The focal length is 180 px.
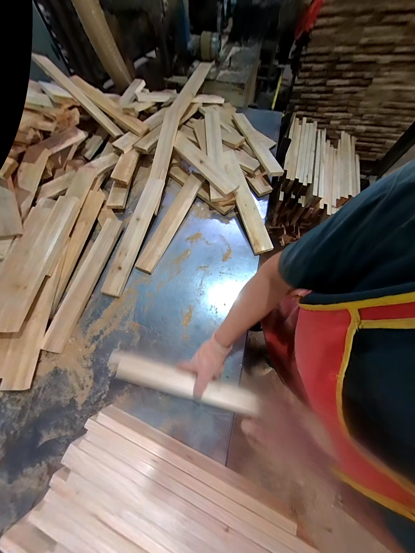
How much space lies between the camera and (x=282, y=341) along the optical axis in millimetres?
698

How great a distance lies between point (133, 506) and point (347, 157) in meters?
1.747

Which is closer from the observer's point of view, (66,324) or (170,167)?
(66,324)

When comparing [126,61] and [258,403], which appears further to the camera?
[126,61]

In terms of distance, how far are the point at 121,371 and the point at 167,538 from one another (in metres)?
0.330

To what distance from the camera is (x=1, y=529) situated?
41.6cm

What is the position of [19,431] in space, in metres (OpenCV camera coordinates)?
(-0.518, 0.426, 0.487)

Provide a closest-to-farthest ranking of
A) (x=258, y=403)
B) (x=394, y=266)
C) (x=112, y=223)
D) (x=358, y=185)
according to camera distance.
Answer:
(x=394, y=266) < (x=258, y=403) < (x=112, y=223) < (x=358, y=185)

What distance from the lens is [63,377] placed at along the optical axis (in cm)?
53.0

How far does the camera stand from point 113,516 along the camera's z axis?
36.9 cm

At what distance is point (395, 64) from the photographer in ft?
3.674

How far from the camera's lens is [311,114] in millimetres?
1596

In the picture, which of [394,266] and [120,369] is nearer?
[394,266]

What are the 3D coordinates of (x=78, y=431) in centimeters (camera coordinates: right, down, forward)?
(-35.2, 42.1, 48.2)

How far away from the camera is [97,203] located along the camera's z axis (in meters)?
0.743

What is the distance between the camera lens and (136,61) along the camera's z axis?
132.8 centimetres

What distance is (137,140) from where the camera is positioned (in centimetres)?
85.7

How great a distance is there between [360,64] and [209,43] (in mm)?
1002

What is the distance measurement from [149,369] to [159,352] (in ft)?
0.230

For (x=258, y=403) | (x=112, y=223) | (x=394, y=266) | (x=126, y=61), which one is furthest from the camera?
(x=126, y=61)

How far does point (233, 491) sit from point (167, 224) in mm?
798

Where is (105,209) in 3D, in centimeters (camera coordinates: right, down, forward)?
(-44.5, -29.3, 76.9)

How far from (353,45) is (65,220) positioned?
194.7cm
